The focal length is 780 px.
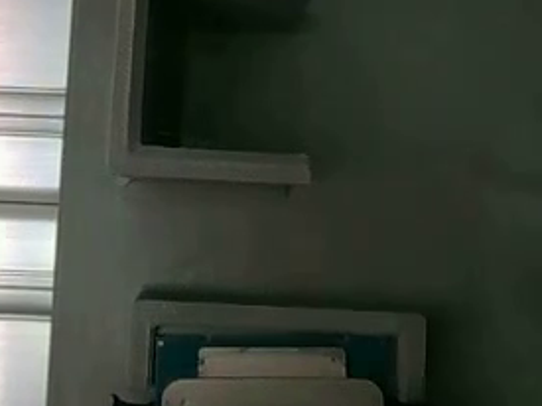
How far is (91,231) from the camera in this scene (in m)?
0.164

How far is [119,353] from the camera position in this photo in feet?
0.535

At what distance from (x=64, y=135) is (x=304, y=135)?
0.168ft

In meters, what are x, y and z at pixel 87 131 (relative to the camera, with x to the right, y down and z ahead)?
(-0.039, -0.015, 0.163)

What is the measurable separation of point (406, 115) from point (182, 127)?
0.048 m

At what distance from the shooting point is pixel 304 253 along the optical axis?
0.167 m

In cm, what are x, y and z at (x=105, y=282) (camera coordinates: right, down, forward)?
(-3.5, 1.7, 16.4)

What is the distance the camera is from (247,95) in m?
0.165

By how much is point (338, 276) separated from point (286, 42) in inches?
2.00

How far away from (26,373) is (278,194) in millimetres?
67

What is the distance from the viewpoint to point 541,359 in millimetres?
172

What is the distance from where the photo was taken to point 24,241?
6.65 inches

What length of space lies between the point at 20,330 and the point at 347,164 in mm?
79

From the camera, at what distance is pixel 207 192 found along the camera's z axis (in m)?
0.165

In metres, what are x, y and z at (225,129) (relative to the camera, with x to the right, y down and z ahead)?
(-0.010, -0.016, 0.165)

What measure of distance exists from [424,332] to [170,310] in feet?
0.168

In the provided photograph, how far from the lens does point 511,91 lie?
16.9 cm

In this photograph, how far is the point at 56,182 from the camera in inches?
6.64
